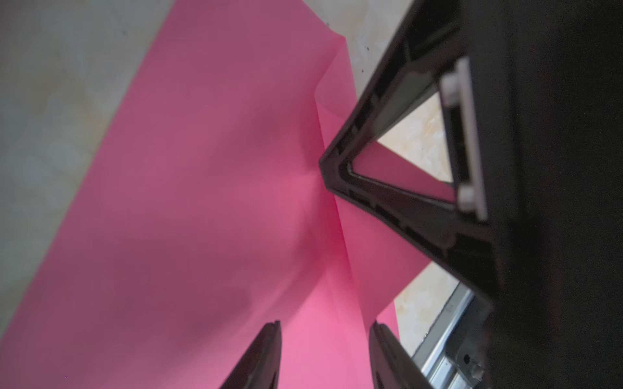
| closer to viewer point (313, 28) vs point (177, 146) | Point (177, 146). |
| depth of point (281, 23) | 103mm. |
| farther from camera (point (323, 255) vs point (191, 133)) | Point (323, 255). |
